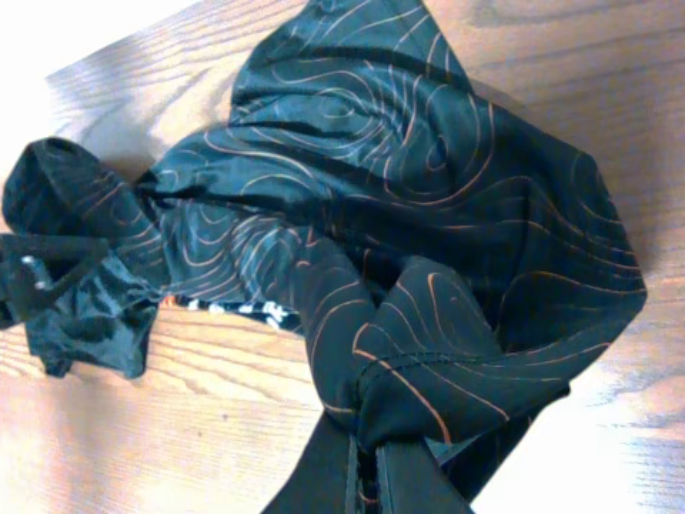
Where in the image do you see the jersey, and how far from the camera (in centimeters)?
[383, 186], 31.2 centimeters

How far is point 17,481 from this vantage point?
1.970 ft

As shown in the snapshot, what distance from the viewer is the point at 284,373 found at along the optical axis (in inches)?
14.60

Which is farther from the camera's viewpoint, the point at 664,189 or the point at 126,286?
the point at 126,286

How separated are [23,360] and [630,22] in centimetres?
69.7

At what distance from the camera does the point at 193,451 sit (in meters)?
0.429

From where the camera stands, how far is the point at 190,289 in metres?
0.394

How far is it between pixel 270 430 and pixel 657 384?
27.7cm

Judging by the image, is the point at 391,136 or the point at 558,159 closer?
the point at 558,159

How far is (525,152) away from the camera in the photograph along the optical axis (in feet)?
0.861

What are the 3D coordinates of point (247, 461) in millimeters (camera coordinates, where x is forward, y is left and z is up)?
(394, 80, -173)

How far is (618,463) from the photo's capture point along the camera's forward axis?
24.8 centimetres

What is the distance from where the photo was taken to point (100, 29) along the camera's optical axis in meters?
0.460

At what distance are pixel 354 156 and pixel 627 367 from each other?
212 millimetres

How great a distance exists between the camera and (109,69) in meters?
0.484

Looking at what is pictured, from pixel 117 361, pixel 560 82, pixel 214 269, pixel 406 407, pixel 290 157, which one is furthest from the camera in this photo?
pixel 117 361

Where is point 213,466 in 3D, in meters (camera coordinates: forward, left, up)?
(0.416, 0.114, -0.186)

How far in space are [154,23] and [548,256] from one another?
41.4cm
